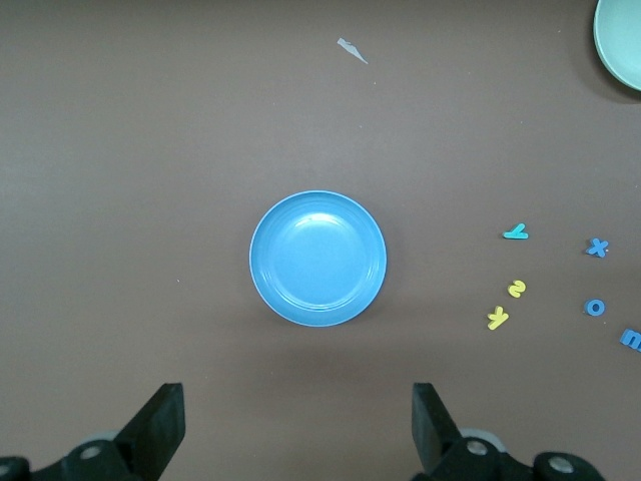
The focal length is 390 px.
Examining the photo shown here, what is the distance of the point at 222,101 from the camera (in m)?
0.573

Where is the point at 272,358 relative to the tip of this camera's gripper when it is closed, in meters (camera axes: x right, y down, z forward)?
(-0.068, 0.112, 0.432)

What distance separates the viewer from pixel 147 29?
0.570 meters

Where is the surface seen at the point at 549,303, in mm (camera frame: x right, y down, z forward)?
(337, 87, 575)

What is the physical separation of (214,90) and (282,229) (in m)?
0.230

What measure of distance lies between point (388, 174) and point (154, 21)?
41.2 centimetres

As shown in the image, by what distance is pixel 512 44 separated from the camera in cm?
55.2

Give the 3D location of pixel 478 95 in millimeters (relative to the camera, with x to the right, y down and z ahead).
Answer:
(224, -216, 559)

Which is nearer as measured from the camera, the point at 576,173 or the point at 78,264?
the point at 576,173

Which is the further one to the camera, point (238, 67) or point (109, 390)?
point (109, 390)

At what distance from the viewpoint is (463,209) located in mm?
571

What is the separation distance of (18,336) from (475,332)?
0.713 metres

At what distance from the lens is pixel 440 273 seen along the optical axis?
0.578 metres

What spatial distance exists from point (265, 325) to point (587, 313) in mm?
482

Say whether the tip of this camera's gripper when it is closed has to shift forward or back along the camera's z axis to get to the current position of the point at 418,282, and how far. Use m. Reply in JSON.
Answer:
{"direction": "forward", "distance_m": 0.416}

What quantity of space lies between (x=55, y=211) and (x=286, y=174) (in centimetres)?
36.4

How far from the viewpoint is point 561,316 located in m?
0.576

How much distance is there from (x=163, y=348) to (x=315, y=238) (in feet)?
0.963

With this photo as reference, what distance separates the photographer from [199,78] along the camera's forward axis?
0.572 meters

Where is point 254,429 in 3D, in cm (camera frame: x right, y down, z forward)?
(-10.8, 28.9, 60.6)

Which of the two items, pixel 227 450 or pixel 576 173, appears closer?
pixel 576 173

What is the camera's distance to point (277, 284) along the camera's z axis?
1.892 ft

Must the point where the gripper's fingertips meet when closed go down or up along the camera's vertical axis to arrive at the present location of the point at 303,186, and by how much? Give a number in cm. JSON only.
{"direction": "up", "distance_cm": 14.8}

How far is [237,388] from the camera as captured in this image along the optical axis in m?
0.602

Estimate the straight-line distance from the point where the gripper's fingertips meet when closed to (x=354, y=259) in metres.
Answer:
0.414
